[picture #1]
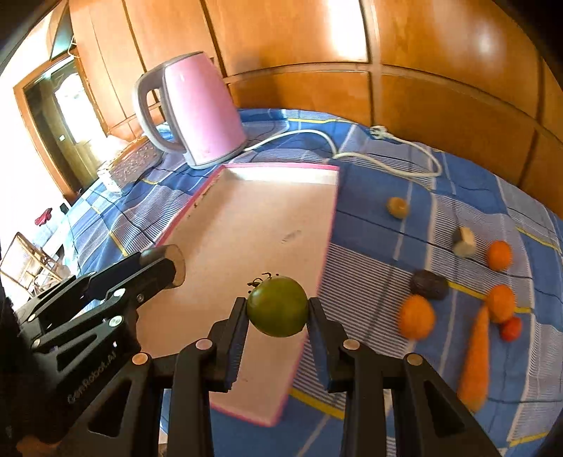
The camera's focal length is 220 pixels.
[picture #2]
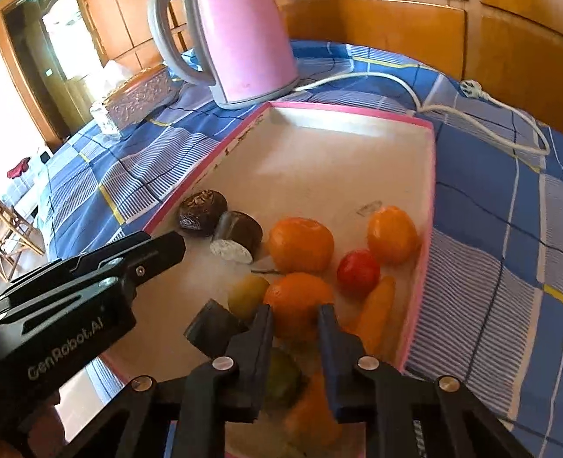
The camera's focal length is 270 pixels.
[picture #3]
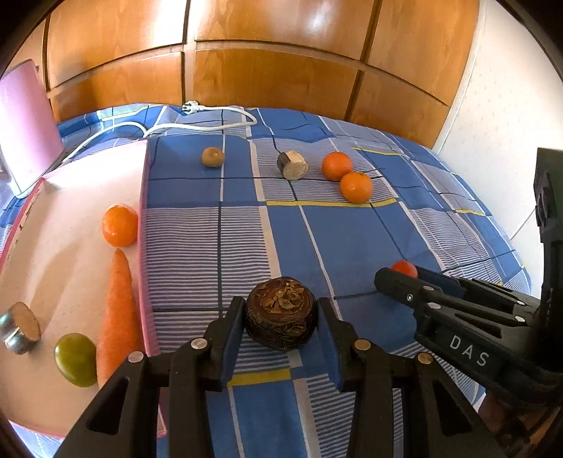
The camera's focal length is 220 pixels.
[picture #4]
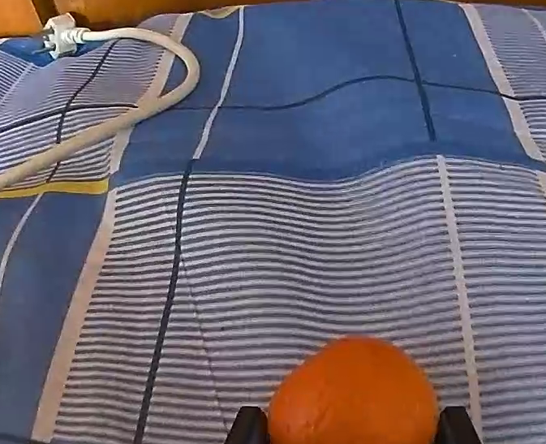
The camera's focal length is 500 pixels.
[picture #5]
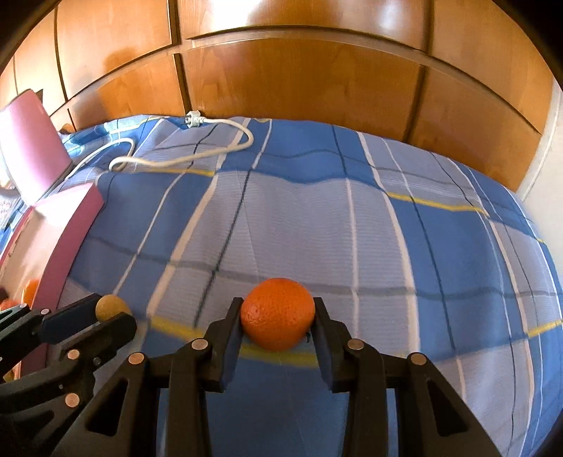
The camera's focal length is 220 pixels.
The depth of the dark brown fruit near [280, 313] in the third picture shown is ten centimetres.
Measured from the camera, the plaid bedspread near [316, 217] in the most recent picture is seventeen centimetres away.
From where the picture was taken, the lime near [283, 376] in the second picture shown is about eleven centimetres away.
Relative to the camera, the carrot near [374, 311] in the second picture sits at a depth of thirteen centimetres.
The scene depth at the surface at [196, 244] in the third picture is seventeen centimetres.
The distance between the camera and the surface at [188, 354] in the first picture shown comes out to seven centimetres.
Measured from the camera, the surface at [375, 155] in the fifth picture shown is twenty-four centimetres away.
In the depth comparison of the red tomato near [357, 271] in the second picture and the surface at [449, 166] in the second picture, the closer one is the red tomato near [357, 271] in the second picture.
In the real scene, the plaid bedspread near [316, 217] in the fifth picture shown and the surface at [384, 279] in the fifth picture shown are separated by seven centimetres, point to point.
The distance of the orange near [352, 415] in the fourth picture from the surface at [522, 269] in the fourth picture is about eight centimetres.
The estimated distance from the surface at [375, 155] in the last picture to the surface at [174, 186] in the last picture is twenty-four centimetres.
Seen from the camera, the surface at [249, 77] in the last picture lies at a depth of twenty-six centimetres.
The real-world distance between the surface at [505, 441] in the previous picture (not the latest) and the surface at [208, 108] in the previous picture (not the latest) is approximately eighteen centimetres.
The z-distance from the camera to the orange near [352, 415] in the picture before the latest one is nine centimetres.
